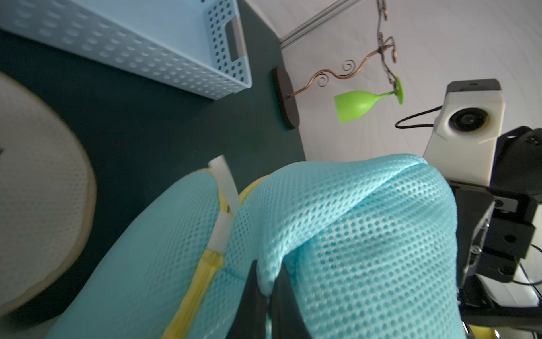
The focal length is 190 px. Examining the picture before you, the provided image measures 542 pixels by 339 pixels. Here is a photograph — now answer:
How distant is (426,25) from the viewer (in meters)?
0.60

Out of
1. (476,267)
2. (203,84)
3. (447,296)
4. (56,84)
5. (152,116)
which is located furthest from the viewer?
(203,84)

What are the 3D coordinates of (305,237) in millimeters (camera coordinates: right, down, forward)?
(16, 28, 87)

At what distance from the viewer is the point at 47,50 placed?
18.9 cm

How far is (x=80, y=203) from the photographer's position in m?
0.17

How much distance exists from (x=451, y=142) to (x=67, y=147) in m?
0.33

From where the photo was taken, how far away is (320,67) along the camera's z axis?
2.503 ft

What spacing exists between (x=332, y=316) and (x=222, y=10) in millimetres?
478

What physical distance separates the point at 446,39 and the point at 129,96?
2.758 feet

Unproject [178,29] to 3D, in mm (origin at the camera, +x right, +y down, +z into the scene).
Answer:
(-165, -234, 332)

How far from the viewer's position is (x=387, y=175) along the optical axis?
102 millimetres

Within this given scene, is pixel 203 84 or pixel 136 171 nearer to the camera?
pixel 136 171

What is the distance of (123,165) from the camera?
0.23 m

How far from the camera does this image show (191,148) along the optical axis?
0.31m

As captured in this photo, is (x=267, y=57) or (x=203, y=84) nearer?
(x=203, y=84)

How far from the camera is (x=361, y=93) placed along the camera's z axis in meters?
0.55

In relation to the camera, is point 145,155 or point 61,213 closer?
point 61,213

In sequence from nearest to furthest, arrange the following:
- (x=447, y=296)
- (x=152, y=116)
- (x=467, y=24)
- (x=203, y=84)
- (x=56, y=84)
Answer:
(x=447, y=296)
(x=56, y=84)
(x=152, y=116)
(x=203, y=84)
(x=467, y=24)

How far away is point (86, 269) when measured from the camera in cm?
18.8

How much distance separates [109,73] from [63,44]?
44 millimetres

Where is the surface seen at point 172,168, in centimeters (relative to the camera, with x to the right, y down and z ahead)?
(-14.5, -0.2, 28.1)

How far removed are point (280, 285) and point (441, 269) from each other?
0.08m

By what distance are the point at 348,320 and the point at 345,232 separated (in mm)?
32
